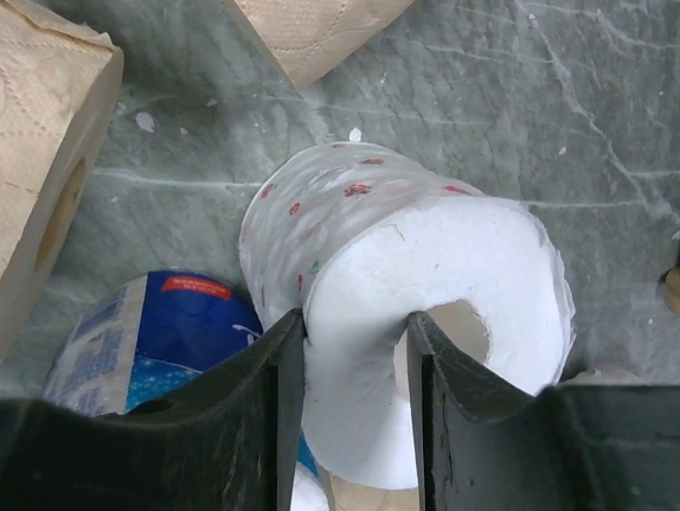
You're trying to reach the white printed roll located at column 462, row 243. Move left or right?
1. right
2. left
1.
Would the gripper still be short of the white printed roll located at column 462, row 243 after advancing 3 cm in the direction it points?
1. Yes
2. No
2.
